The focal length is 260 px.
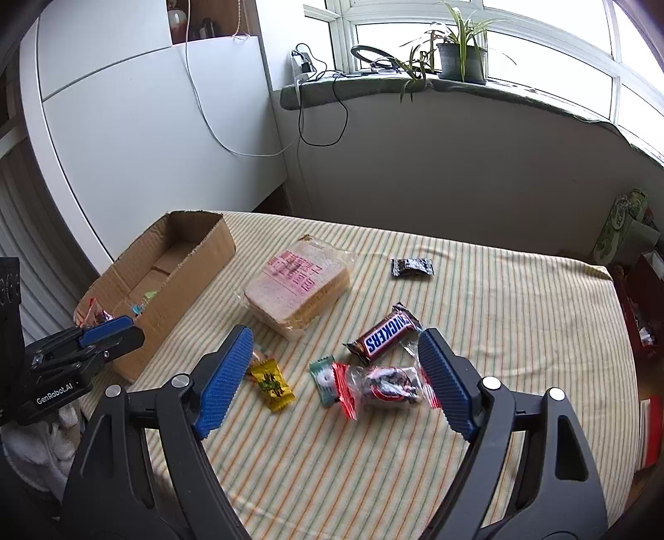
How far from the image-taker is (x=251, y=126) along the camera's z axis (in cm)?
63.6

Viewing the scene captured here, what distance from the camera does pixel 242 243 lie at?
15.49 inches

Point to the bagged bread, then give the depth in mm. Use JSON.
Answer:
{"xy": [297, 287], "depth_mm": 252}

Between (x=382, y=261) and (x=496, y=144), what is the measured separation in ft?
1.652

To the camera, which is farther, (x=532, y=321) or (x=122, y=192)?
(x=122, y=192)

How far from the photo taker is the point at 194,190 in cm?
52.2

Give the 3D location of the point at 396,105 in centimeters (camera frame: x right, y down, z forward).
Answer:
(16.4, -40.5, 55.7)

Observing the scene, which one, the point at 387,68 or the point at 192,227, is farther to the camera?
the point at 387,68

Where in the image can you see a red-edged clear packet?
(386, 386)

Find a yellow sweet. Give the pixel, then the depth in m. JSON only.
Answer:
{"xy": [272, 384], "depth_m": 0.206}

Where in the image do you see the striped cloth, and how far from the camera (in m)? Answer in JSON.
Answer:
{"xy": [498, 316], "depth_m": 0.236}

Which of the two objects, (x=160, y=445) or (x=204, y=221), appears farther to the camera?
(x=204, y=221)

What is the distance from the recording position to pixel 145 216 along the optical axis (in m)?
0.413

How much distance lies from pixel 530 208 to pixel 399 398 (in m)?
0.702

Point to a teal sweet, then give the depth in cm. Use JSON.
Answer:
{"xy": [326, 378], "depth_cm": 21.6}

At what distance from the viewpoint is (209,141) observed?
521mm

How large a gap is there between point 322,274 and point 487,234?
0.656m

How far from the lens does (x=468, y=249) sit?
12.45 inches

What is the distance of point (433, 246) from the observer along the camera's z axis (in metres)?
0.328

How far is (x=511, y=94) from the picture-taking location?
0.407 metres

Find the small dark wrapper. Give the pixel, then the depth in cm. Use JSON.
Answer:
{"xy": [412, 267], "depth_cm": 29.8}

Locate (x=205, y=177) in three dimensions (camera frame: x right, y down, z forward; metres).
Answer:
(-0.311, -0.206, 0.541)

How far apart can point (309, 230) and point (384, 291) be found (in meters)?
0.162
